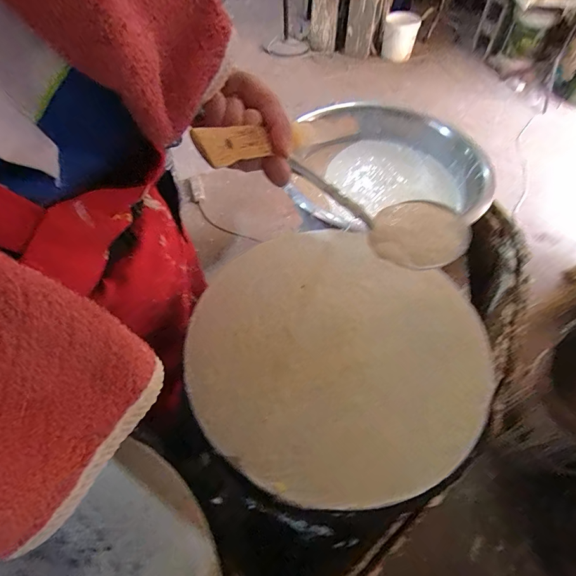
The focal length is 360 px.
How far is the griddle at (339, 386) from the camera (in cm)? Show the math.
Edges: (183, 370), (494, 370)
Physical span ≈ 39.6 cm
Span in the image = 494 - 183 = 311 px
Depth = focal length * physical span / span in the image = 360 * 39.6 / 311 = 45.8 cm
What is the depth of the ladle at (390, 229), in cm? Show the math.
Edges: (195, 127), (450, 264)
Physical span ≈ 26.3 cm
Span in the image = sqrt((450 - 195)^2 + (264 - 127)^2) = 289 px
Depth = focal length * physical span / span in the image = 360 * 26.3 / 289 = 32.8 cm
